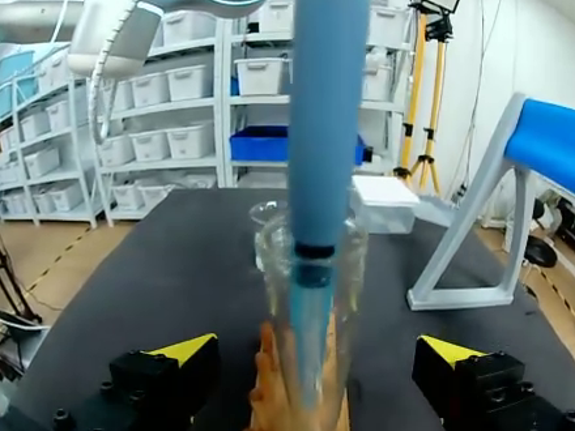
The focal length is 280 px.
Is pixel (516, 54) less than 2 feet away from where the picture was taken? Nope
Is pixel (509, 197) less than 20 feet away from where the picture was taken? Yep
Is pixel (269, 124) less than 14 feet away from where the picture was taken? Yep
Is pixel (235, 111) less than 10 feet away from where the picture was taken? Yep
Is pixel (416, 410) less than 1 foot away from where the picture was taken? Yep
